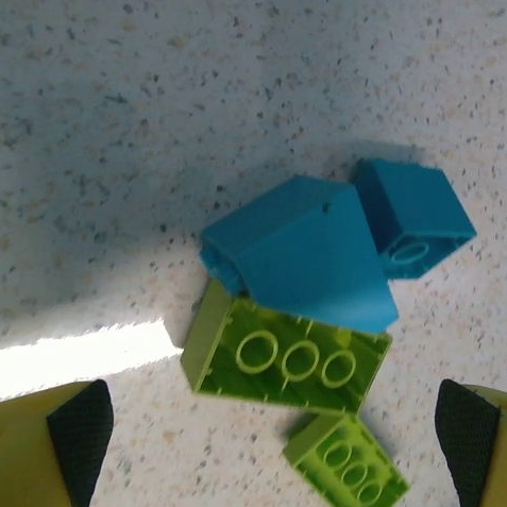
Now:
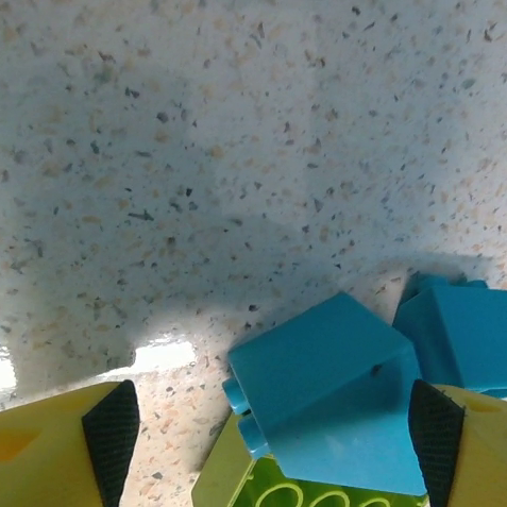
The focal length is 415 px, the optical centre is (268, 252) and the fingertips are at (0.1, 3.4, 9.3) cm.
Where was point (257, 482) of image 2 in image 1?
[235, 327]
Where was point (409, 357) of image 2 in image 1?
[354, 198]
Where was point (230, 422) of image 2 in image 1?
[208, 290]
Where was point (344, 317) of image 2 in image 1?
[299, 186]
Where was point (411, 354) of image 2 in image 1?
[356, 196]
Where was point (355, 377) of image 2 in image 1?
[310, 213]
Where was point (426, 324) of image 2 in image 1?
[371, 194]
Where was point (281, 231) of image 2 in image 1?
[239, 116]
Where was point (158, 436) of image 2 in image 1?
[146, 310]
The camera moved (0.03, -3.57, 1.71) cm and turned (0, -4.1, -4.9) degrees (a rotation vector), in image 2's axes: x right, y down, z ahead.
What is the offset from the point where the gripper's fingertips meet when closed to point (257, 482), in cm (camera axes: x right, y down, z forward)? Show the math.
Match in image 1: (235, 327)
Lens distortion: small
Without the rotation = (235, 327) rotated by (0, 4.1, 4.9) degrees = (258, 325)
Disparity in y = 325 − 482 = -157 px
Pixels from centre = 325 − 252 = 73 px
Depth = (focal length × move down − pixels from centre × move ahead) / disparity = (415 × (-3.57) − 73 × 1.71) / (-157) = (-1481.55 − 124.83) / (-157) = -1606.38 / (-157) = 10.2 cm
Right of the camera = (x − centre x) × depth / focal length = (257 − 268) × 10.2 / 415 = -0.3 cm
Down from the camera = (y − centre y) × depth / focal length = (482 − 252) × 10.2 / 415 = 5.7 cm
From the fingertips = (right, down, depth) − fingertips = (-0.3, 5.7, 10.2) − (0.1, 3.4, 9.3) = (-0.4, 2.3, 0.9) cm
Between the fingers? no
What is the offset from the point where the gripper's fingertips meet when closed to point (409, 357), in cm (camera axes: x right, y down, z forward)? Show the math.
Match in image 1: (354, 198)
Lens distortion: small
Without the rotation = (354, 198) rotated by (0, 4.1, 4.9) degrees = (390, 206)
Disparity in y = 206 − 357 = -151 px
Pixels from centre = 206 − 252 = -46 px
Depth = (focal length × move down − pixels from centre × move ahead) / disparity = (415 × (-3.57) − (-46) × 1.71) / (-151) = (-1481.55 − (-78.66)) / (-151) = -1402.89 / (-151) = 9.3 cm
Right of the camera = (x − centre x) × depth / focal length = (409 − 268) × 9.3 / 415 = 3.2 cm
Down from the camera = (y − centre y) × depth / focal length = (357 − 252) × 9.3 / 415 = 2.4 cm
From the fingertips = (right, down, depth) − fingertips = (3.2, 2.4, 9.3) − (0.1, 3.4, 9.3) = (3.1, -1.0, 0.0) cm
Between the fingers? maybe
